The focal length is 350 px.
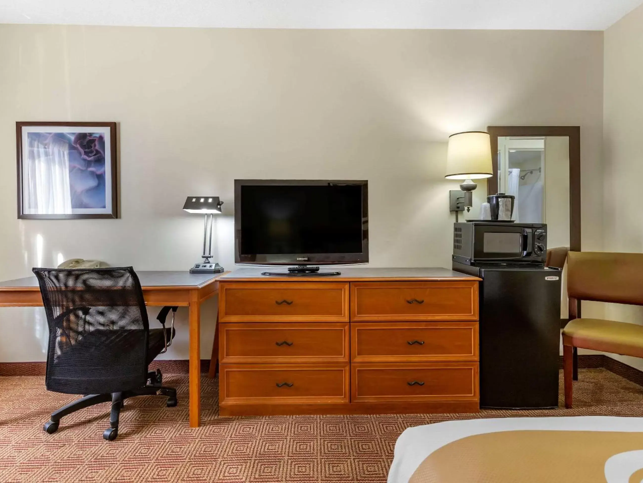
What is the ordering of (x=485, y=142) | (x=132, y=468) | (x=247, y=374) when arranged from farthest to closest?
(x=485, y=142) > (x=247, y=374) > (x=132, y=468)

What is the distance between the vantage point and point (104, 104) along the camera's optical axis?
262 cm

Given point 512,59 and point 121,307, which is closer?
point 121,307

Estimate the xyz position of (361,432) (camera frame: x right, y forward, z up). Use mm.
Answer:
(221, 1929, -1054)

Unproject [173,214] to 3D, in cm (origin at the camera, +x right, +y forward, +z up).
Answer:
(-113, 266, 21)

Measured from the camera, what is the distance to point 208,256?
8.34 ft

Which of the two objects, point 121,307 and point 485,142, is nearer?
point 121,307

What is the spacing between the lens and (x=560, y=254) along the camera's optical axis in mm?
2675

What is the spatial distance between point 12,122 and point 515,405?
3993mm

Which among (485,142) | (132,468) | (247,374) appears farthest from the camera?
(485,142)

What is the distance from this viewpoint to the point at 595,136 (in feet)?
8.98

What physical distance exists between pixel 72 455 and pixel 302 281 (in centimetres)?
145

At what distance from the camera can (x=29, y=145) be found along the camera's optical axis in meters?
2.58

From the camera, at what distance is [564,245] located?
8.83 feet

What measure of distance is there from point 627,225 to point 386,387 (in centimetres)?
213

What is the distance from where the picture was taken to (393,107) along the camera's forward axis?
269cm

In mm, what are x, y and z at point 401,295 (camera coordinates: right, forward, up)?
(483, 2109, -327)

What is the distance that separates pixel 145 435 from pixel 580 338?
2.60 m

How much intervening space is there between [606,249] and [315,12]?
2.82m

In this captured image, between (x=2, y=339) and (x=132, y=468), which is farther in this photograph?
(x=2, y=339)

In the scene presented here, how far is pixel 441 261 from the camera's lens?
2730 mm

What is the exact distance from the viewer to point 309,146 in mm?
2672

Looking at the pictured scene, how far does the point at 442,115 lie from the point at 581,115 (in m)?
1.09
